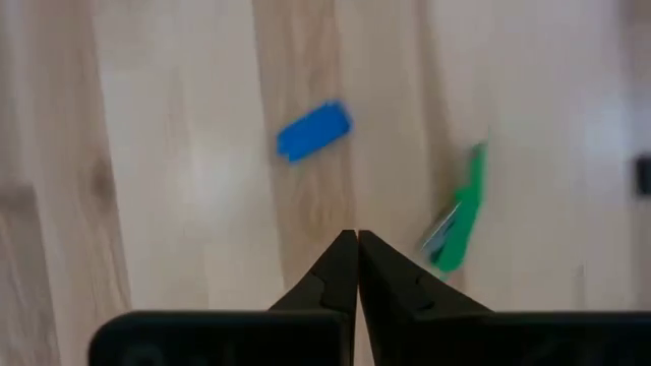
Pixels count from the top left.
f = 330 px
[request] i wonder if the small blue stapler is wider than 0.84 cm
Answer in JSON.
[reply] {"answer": true}
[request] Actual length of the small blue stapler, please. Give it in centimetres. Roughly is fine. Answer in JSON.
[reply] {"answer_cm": 4}
